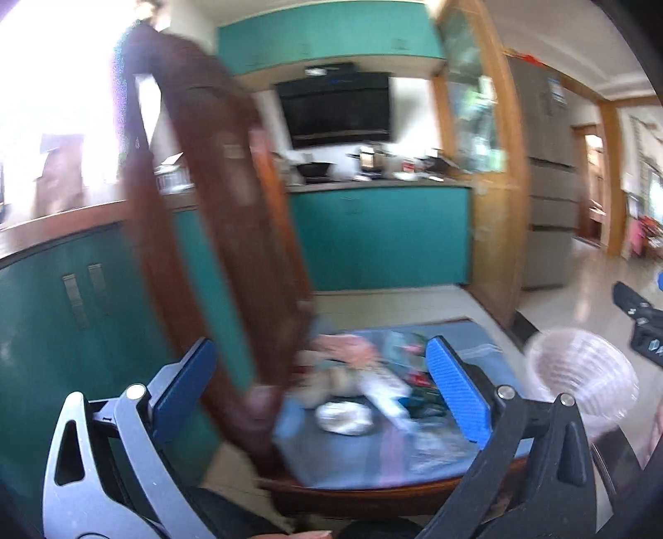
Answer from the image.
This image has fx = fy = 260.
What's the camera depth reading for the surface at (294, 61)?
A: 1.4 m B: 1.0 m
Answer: A
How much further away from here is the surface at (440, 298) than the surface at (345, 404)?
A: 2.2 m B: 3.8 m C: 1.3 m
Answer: C
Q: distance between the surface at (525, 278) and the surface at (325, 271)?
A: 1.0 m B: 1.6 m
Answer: B
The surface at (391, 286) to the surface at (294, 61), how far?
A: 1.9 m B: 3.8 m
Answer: A
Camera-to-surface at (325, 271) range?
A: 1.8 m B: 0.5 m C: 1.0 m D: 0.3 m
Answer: A
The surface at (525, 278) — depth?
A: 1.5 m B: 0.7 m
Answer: A
